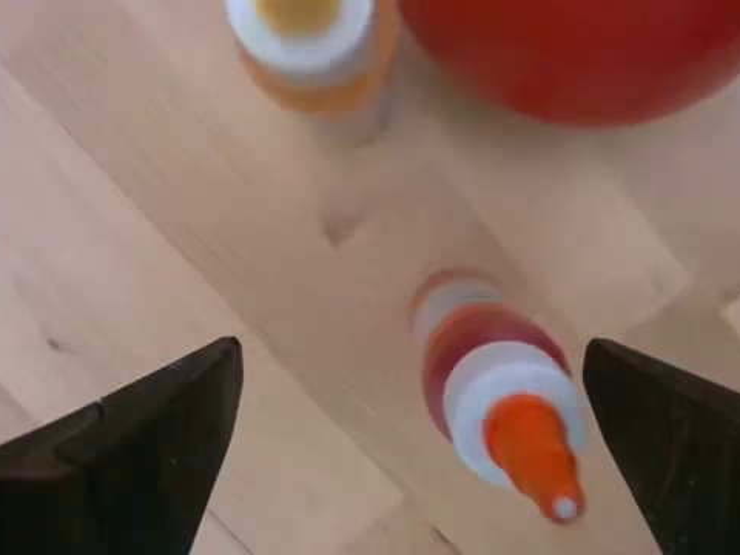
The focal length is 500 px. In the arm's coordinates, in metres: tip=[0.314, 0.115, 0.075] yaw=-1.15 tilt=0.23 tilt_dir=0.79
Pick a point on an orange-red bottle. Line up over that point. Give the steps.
Orange-red bottle: pixel (503, 392)
Going straight down, the gripper lands at: (423, 307)
Error right in the picture ≈ 0.015 m
Error up in the picture ≈ -0.001 m
Picture right, in the arm's axes = (cos(yaw), sin(yaw)) = (cos(-1.15), sin(-1.15)) = (0.408, -0.913)
Picture up, in the arm's axes = (-sin(yaw), cos(yaw)) = (0.913, 0.408)
Move = error right × picture right + error up × picture up = 0.015 × (0.408, -0.913) + (-0.001) × (0.913, 0.408) = (0.005, -0.014) m
Target = tip + move = (0.314, 0.115) + (0.005, -0.014) = (0.319, 0.101) m
Distance to move = √(0.005² + (-0.014)²) = 0.015 m
Lined up already (within 0.02 m)? 0.015 < 0.02, so yes
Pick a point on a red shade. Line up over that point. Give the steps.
Red shade: pixel (595, 54)
Going straight down, the gripper lands at: (423, 307)
Error right in the picture ≈ 0.037 m
Error up in the picture ≈ 0.069 m
Picture right, in the arm's axes = (cos(yaw), sin(yaw)) = (cos(-1.15), sin(-1.15)) = (0.408, -0.913)
Picture up, in the arm's axes = (-sin(yaw), cos(yaw)) = (0.913, 0.408)
Move = error right × picture right + error up × picture up = 0.037 × (0.408, -0.913) + 0.069 × (0.913, 0.408) = (0.078, -0.006) m
Target = tip + move = (0.314, 0.115) + (0.078, -0.006) = (0.392, 0.109) m
Distance to move = √(0.078² + (-0.006)²) = 0.078 m
Lined up already (within 0.02 m)? 0.078 ≥ 0.02, so no
